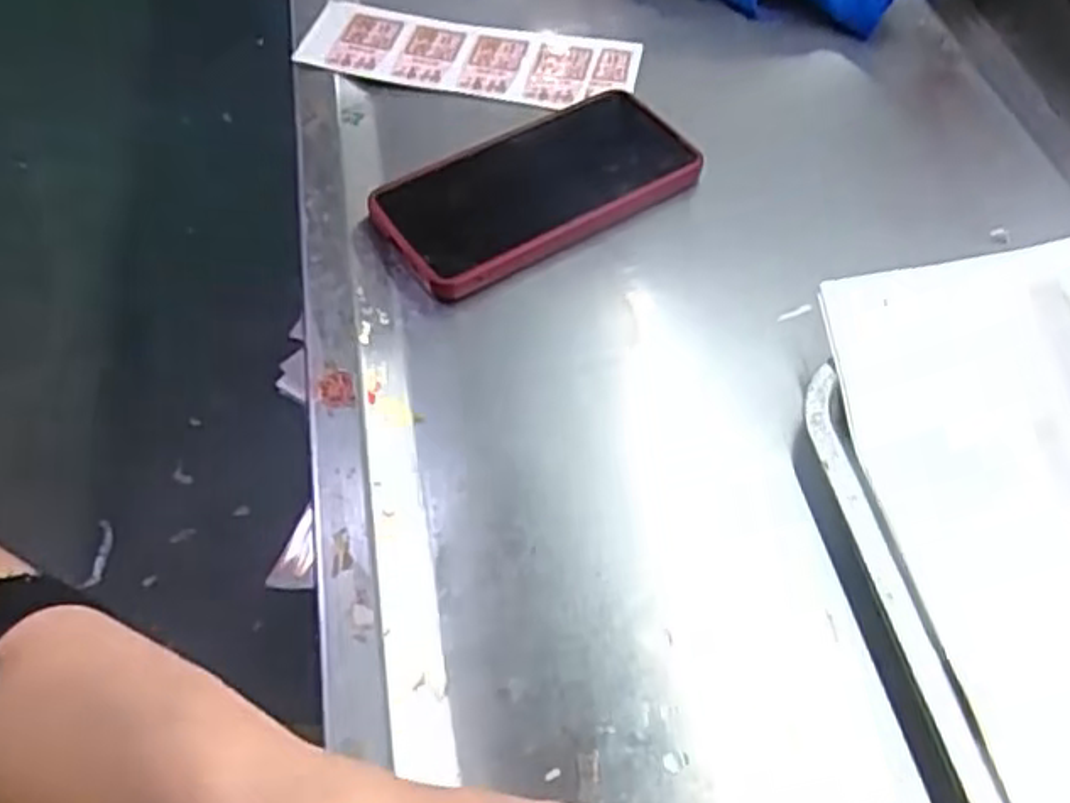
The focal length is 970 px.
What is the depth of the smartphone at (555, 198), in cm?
50.7
